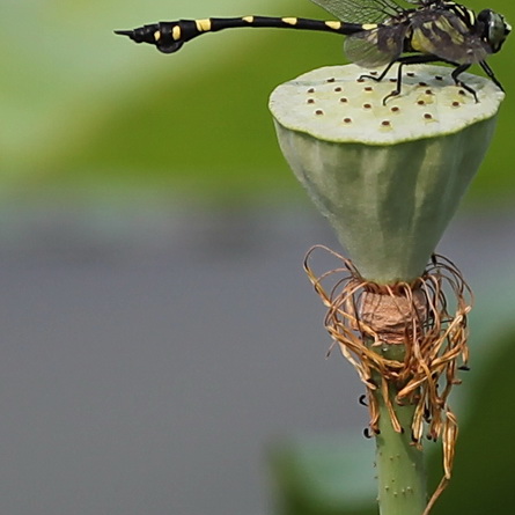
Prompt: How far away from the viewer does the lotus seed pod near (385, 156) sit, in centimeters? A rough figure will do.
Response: Around 39 centimeters.

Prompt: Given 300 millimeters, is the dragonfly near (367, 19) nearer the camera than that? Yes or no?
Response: No.

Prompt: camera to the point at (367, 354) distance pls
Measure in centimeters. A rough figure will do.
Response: Around 41 centimeters.

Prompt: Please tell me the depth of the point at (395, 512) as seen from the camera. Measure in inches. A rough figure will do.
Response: Around 16 inches.

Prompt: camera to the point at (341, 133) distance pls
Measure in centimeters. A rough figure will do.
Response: Around 39 centimeters.

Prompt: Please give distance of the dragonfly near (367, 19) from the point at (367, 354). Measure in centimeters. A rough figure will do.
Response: Around 7 centimeters.

